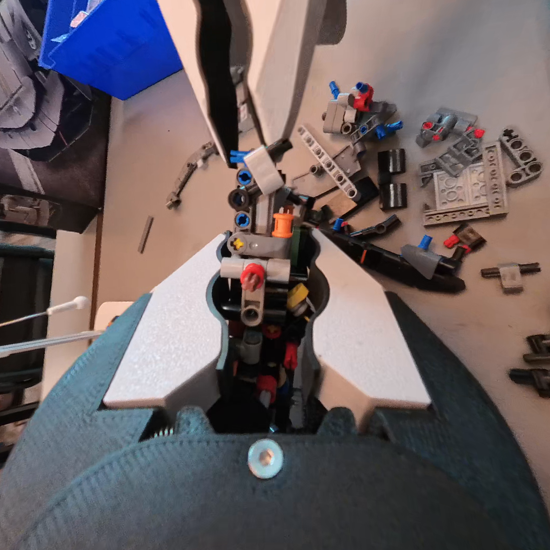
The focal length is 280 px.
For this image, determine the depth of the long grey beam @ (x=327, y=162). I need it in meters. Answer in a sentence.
The long grey beam @ (x=327, y=162) sits about 0.209 meters away.

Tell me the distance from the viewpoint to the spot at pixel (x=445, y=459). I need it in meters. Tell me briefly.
0.055 meters or so.

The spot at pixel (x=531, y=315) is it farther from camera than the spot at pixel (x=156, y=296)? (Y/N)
Y

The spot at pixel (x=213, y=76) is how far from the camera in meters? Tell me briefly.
Close to 0.102 meters.

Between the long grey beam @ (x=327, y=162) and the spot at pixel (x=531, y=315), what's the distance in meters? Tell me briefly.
Roughly 0.153 meters in a straight line.

